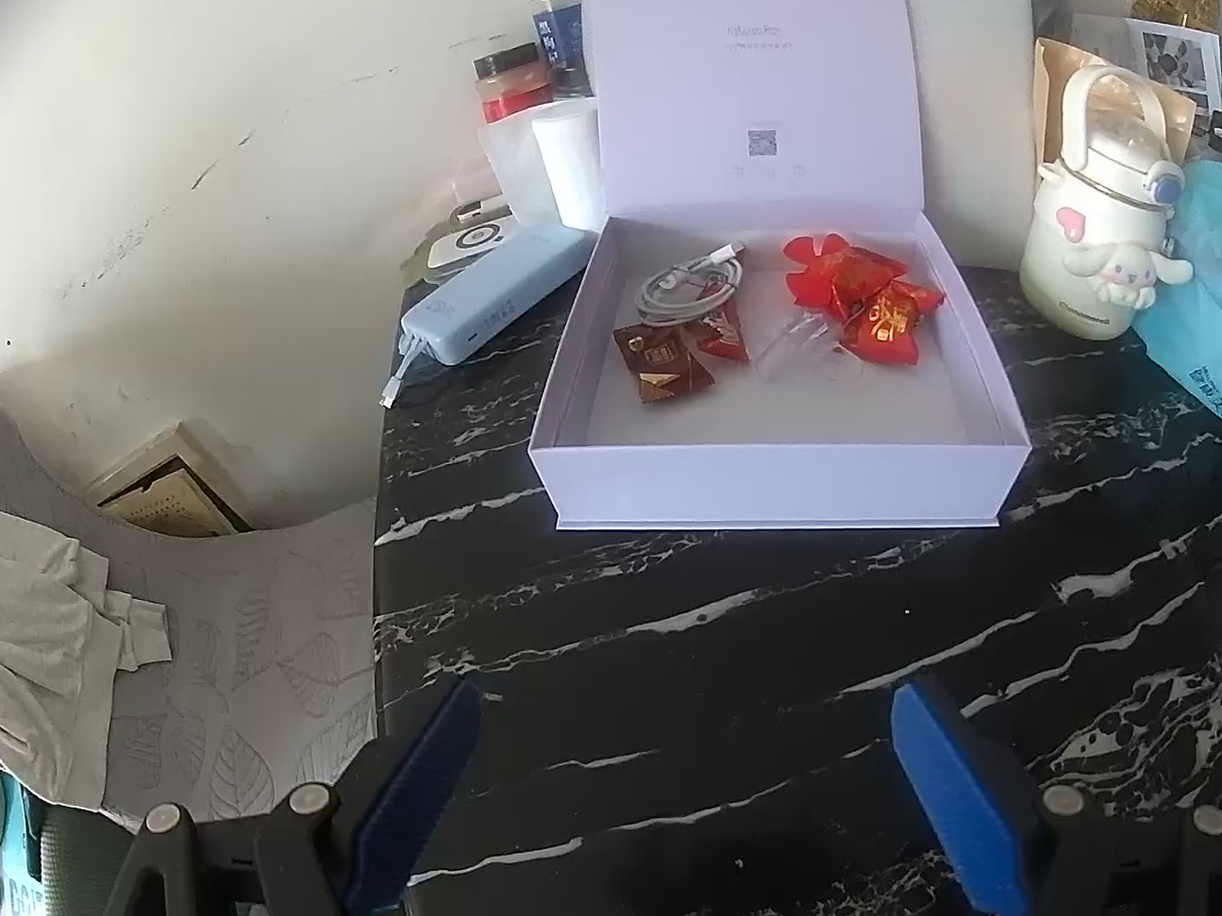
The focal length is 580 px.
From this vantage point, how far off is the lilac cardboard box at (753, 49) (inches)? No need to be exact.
12 inches.

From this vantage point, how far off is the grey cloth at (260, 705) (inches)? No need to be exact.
21 inches.

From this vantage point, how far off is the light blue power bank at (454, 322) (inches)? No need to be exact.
14 inches.

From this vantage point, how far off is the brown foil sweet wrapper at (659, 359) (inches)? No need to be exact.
13 inches.

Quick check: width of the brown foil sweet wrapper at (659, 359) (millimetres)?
35 millimetres.

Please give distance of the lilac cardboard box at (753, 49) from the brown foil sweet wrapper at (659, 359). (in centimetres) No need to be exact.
24 centimetres.

